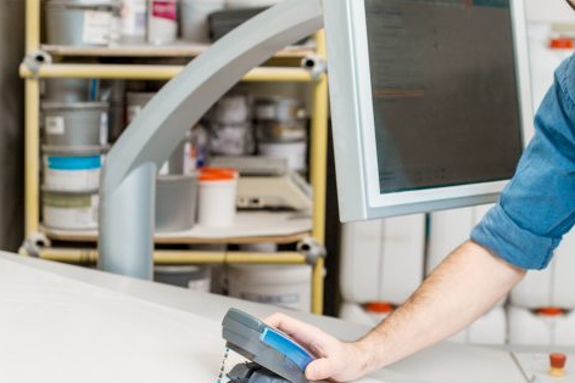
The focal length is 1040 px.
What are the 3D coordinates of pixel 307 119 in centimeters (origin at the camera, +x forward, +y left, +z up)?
(294, -6, 20)

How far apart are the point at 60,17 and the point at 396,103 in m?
1.40

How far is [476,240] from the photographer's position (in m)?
1.44

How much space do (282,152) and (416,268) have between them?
0.48 meters

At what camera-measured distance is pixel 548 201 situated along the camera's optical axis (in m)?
1.39

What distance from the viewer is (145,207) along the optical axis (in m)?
1.62

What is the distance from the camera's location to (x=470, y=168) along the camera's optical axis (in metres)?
1.37

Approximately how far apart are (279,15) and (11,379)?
0.58 m

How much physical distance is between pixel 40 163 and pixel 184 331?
4.70ft

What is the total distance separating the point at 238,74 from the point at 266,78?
95 centimetres

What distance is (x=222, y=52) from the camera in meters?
1.37

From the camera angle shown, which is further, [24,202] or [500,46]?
[24,202]

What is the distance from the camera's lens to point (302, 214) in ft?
8.40

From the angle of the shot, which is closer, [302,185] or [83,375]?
[83,375]

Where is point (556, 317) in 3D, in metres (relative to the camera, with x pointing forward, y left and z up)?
(2.82, -0.74, -0.35)

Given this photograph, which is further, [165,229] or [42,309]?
[165,229]

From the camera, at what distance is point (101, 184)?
62.6 inches

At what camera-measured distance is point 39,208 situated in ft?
8.62

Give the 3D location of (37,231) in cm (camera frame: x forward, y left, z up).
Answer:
(249, 57, -9)

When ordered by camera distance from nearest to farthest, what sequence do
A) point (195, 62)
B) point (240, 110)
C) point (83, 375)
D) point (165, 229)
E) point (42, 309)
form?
point (83, 375), point (42, 309), point (195, 62), point (165, 229), point (240, 110)

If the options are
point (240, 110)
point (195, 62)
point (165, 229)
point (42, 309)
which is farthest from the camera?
point (240, 110)

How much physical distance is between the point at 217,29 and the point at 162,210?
0.49m

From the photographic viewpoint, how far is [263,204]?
263 cm
